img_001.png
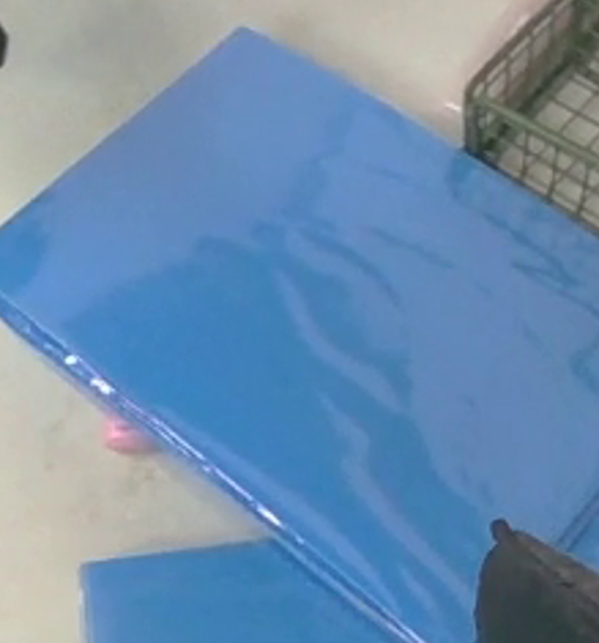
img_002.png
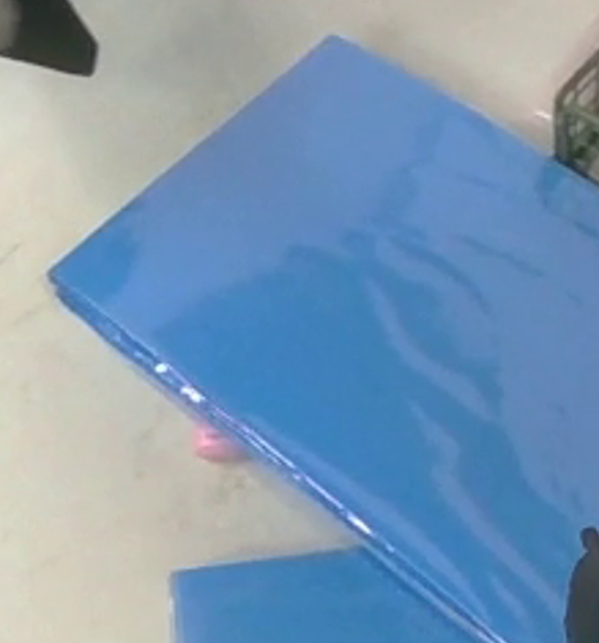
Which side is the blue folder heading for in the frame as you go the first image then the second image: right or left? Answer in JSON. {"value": "right"}
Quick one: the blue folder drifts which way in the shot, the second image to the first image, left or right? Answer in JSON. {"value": "left"}
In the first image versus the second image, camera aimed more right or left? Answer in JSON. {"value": "right"}
